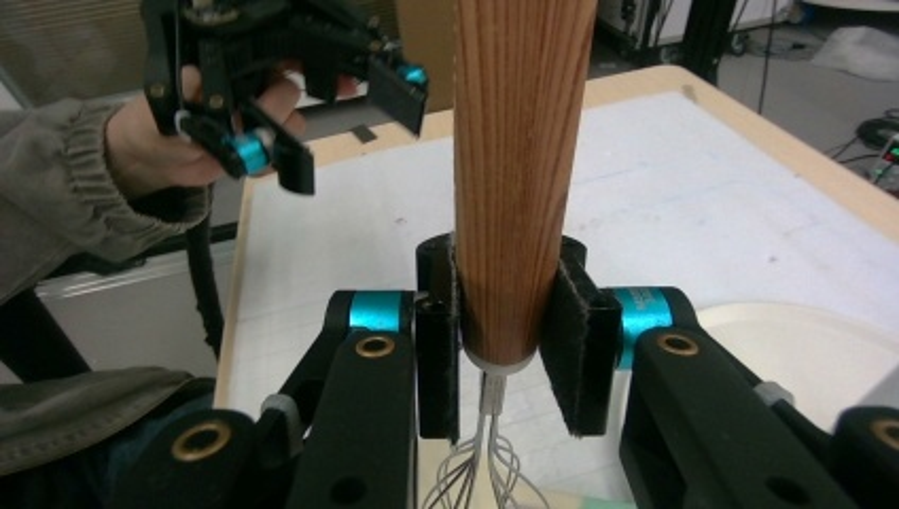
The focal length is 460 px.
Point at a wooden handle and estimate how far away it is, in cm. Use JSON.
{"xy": [522, 37], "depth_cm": 6.5}
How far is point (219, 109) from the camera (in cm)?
19.8
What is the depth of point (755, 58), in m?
2.05
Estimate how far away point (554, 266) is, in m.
0.09
